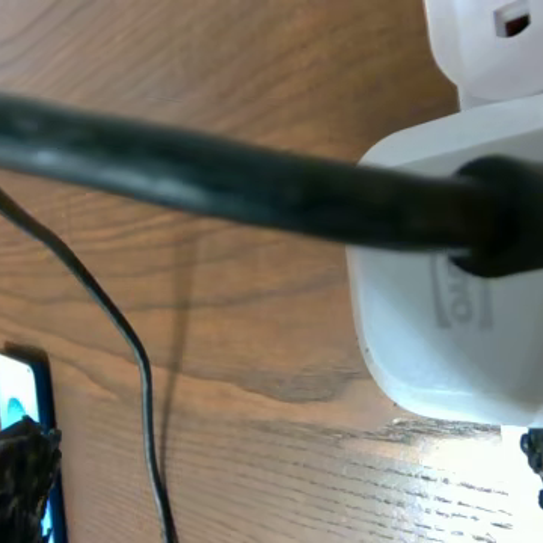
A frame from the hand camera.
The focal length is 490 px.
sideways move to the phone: left 162 mm
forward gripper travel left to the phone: 183 mm
